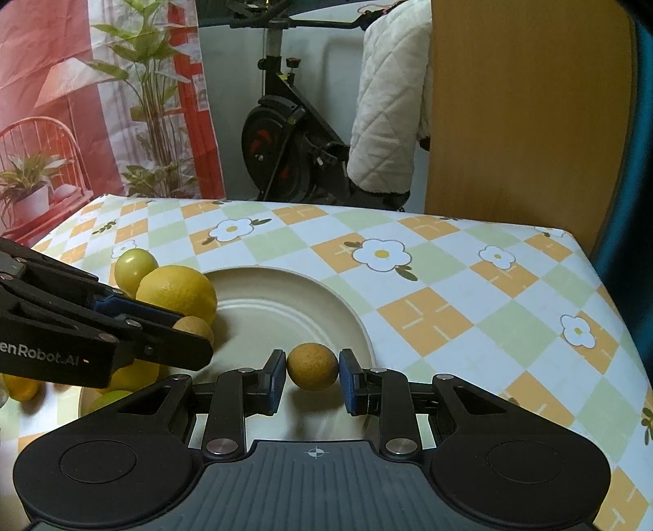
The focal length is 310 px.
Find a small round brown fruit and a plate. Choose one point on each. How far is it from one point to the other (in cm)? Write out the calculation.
Small round brown fruit: pixel (311, 364), depth ≈ 13.6 cm
Plate: pixel (268, 309), depth ≈ 22.6 cm
Offset across the image ≈ 3.7 cm
Depth offset = 22.6 - 13.6 = 9.0 cm
Distance = √(offset across the image² + depth offset²) = √(3.7² + 9.0²) = 9.7 cm
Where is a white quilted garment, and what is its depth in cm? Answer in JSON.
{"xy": [393, 115], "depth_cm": 54.5}
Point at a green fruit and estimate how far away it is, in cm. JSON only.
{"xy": [134, 264], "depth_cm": 24.0}
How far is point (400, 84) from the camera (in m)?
0.493
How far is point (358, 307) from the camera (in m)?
0.232
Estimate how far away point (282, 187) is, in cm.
125.8
